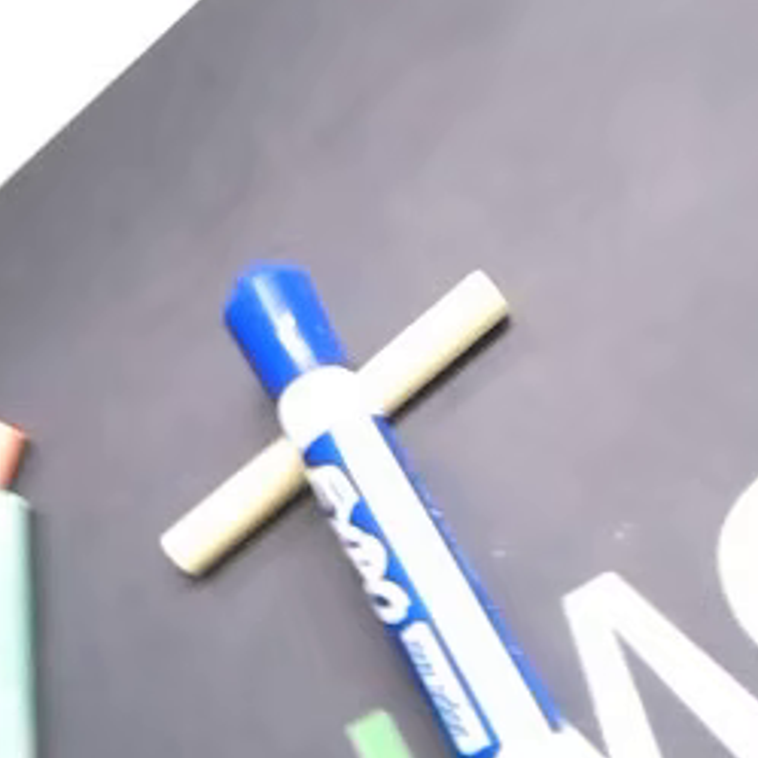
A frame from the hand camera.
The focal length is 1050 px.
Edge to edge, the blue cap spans 0.7 inches.
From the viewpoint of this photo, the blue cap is 7.6 inches away.
